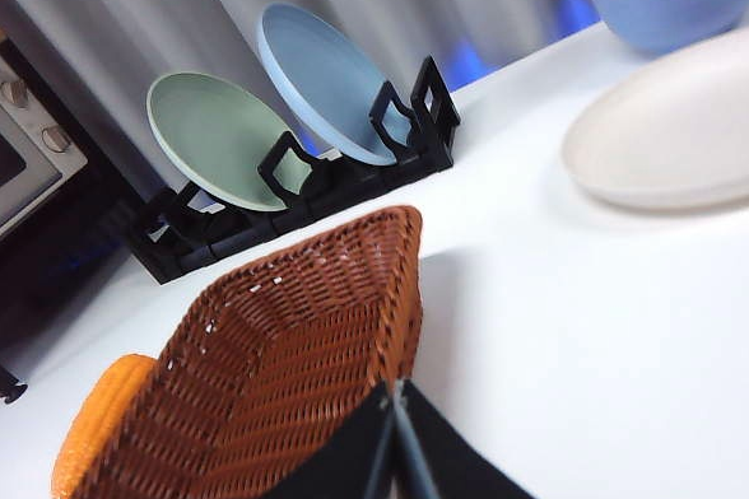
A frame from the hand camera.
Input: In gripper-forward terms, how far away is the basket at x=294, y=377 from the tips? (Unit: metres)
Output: 0.234 metres
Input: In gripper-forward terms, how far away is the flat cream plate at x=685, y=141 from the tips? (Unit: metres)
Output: 0.295 metres
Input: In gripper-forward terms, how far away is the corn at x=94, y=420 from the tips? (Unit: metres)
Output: 0.234 metres
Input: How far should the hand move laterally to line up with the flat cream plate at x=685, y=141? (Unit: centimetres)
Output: 20.3 centimetres to the right
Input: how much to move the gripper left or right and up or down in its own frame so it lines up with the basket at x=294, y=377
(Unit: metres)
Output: 0.069 metres to the left, then 0.133 metres down
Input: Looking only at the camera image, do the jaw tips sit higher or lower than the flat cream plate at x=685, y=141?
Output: lower
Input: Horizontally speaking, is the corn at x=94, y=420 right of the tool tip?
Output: no
